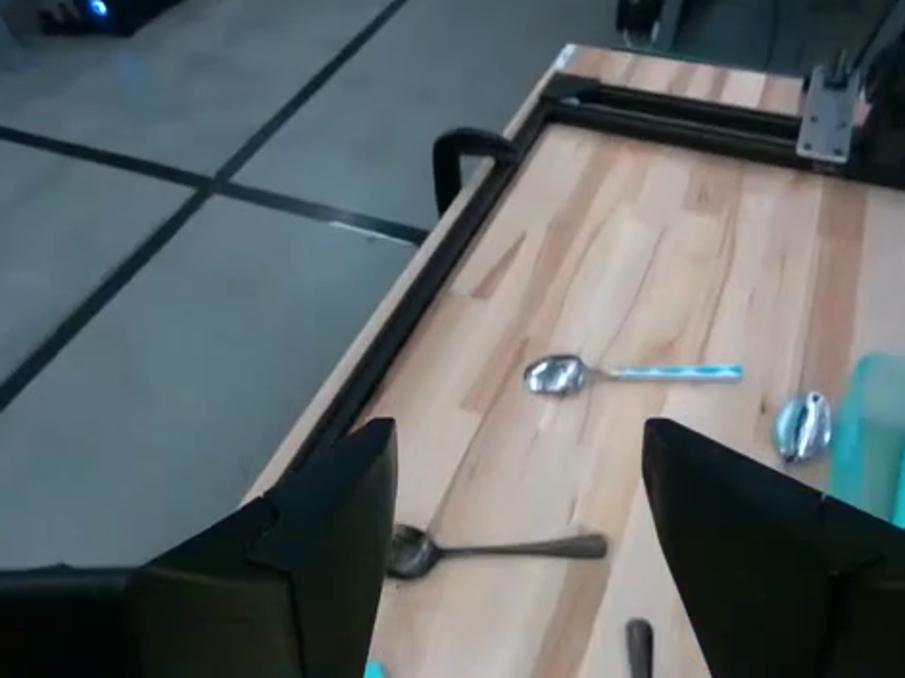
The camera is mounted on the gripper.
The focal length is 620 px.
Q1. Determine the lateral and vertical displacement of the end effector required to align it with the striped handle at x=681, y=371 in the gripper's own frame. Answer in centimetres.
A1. right by 17 cm / down by 15 cm

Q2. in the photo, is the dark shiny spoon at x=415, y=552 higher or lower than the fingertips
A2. lower

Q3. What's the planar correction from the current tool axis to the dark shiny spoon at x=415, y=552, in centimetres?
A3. left by 4 cm / down by 23 cm

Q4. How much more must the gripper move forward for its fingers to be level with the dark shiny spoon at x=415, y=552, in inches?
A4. ~10 in

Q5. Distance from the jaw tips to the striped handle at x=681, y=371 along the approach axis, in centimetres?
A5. ~38 cm

